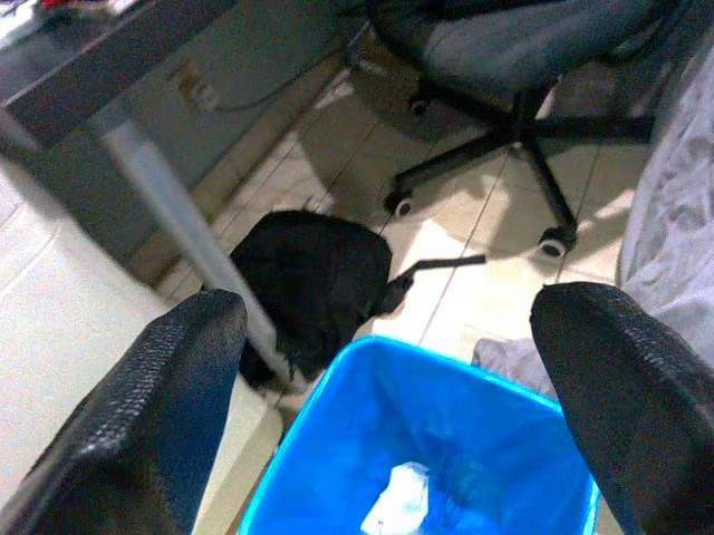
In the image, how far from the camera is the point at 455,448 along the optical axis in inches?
24.16

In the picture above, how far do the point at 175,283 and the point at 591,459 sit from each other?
3.647ft

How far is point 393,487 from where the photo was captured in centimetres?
65.9

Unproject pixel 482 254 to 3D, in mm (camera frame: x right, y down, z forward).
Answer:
(258, -29, 970)

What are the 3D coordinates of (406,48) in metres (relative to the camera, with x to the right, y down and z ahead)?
(0.078, -0.394, 0.800)

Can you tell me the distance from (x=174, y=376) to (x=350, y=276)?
81.8 cm

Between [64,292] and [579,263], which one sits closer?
[64,292]

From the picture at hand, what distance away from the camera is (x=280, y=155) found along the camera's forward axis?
1313mm

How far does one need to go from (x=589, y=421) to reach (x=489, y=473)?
587 mm

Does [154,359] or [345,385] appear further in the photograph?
[345,385]

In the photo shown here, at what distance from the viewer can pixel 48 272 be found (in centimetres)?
32.8

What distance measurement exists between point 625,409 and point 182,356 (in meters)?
0.069

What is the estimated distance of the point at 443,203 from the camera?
3.527 ft

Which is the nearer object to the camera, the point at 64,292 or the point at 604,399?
the point at 604,399

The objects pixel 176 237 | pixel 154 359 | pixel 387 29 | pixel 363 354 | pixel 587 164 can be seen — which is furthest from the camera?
pixel 587 164

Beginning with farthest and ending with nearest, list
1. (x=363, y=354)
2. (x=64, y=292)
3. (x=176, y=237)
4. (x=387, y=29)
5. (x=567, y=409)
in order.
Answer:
(x=387, y=29) → (x=363, y=354) → (x=176, y=237) → (x=64, y=292) → (x=567, y=409)

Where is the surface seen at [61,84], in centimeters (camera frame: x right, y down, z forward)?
(-17.2, -10.5, 25.4)

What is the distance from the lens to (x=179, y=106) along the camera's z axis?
98.8 centimetres

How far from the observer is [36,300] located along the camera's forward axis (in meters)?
0.324

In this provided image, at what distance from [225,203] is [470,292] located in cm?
71.6

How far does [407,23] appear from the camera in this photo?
78.9cm

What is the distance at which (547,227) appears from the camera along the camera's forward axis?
0.974 m
